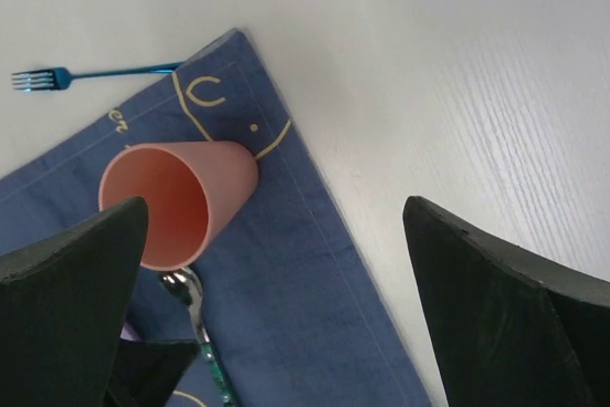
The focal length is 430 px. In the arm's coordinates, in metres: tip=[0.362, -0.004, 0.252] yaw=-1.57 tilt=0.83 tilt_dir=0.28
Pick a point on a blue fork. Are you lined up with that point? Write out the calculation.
Blue fork: pixel (97, 75)
Where the gripper would land if it went straight down: (356, 148)
Error right in the image ≈ -0.263 m
Error up in the image ≈ 0.066 m
Image right, in the arm's axes = (cos(yaw), sin(yaw)) = (cos(-1.57), sin(-1.57)) = (0.001, -1.000)
Image up, in the arm's axes = (-sin(yaw), cos(yaw)) = (1.000, 0.001)
Move = error right × image right + error up × image up = -0.263 × (0.001, -1.000) + 0.066 × (1.000, 0.001) = (0.066, 0.263) m
Target = tip + move = (0.362, -0.004) + (0.066, 0.263) = (0.428, 0.259) m
Distance to move = √(0.066² + 0.263²) = 0.271 m
Lined up (within 0.02 m)? 0.271 ≥ 0.02, so no
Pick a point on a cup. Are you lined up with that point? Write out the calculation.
Cup: pixel (180, 197)
Where the gripper would land if it went straight down: (356, 148)
Error right in the image ≈ -0.146 m
Error up in the image ≈ -0.044 m
Image right, in the arm's axes = (cos(yaw), sin(yaw)) = (cos(-1.57), sin(-1.57)) = (0.001, -1.000)
Image up, in the arm's axes = (-sin(yaw), cos(yaw)) = (1.000, 0.001)
Move = error right × image right + error up × image up = -0.146 × (0.001, -1.000) + (-0.044) × (1.000, 0.001) = (-0.044, 0.146) m
Target = tip + move = (0.362, -0.004) + (-0.044, 0.146) = (0.318, 0.142) m
Distance to move = √((-0.044)² + 0.146²) = 0.152 m
Lined up (within 0.02 m)? 0.152 ≥ 0.02, so no
